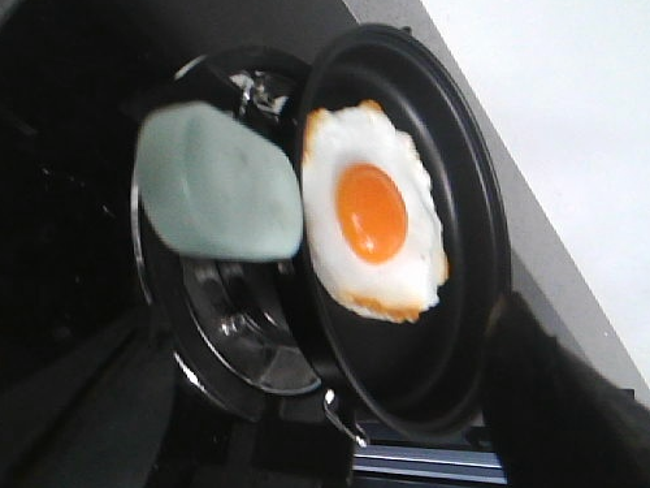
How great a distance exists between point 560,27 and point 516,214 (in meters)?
0.19

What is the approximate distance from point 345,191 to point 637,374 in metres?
0.84

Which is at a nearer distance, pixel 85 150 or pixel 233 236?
pixel 233 236

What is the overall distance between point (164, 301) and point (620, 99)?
0.44 metres

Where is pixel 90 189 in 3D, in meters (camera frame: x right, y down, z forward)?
(-0.086, -0.020, 0.238)

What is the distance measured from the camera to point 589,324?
756 mm

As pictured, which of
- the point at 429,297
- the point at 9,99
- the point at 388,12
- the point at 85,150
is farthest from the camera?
the point at 388,12

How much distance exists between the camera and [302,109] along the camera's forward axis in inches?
8.18

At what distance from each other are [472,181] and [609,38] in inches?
9.57

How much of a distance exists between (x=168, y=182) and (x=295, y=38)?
0.26 meters

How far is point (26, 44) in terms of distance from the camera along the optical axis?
0.739 feet

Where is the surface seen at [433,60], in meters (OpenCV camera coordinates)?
(0.051, -0.086, 0.296)

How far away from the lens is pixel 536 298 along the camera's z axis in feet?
2.02

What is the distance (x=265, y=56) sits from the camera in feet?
1.00

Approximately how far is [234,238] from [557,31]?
43.7 cm

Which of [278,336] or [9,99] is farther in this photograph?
[278,336]

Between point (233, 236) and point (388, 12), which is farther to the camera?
point (388, 12)

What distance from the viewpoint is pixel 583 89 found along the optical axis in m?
0.53

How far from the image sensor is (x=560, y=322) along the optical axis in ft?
2.19

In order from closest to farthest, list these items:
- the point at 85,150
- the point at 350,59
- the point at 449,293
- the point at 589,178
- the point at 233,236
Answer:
1. the point at 233,236
2. the point at 85,150
3. the point at 350,59
4. the point at 449,293
5. the point at 589,178

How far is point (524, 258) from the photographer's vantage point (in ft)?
2.00

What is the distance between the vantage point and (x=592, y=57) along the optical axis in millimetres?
500

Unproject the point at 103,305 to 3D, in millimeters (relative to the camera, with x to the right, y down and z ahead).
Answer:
(-80, 22, 236)
